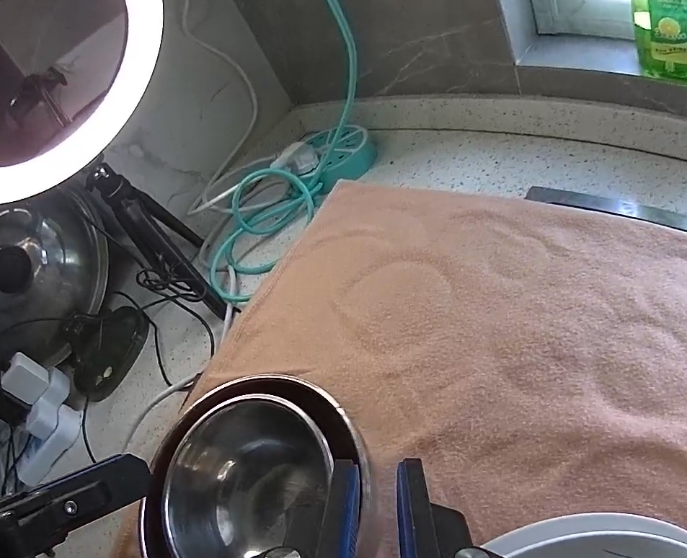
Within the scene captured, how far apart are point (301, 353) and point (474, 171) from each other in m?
0.274

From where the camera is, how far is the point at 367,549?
0.215 meters

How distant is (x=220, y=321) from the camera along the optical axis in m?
0.460

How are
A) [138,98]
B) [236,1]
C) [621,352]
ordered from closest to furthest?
1. [621,352]
2. [138,98]
3. [236,1]

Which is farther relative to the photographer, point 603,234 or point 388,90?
point 388,90

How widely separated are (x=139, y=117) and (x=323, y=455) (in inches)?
18.62

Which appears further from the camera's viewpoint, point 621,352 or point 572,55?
point 572,55

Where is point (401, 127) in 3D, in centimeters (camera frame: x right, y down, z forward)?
(7.4, -20.5, 56.9)

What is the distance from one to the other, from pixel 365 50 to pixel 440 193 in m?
0.253

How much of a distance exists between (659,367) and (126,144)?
56.5 cm

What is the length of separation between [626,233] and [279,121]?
0.515 meters

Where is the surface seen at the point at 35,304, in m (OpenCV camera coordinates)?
(-0.432, 0.015, 0.517)

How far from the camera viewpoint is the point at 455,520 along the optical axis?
3.38 inches

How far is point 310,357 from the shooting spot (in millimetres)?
328

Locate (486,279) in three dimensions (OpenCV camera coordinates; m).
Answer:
(0.103, -0.002, 0.310)

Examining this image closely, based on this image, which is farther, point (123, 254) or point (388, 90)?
point (123, 254)

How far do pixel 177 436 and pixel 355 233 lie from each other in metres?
0.237

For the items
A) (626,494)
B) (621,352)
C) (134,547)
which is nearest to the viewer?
(626,494)

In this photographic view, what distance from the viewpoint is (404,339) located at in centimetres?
30.4

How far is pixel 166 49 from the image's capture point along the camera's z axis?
1.590 feet

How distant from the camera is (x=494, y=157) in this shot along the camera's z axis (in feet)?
1.513

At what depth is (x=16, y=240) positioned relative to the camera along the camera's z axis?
517mm

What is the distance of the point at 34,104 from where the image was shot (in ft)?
1.074
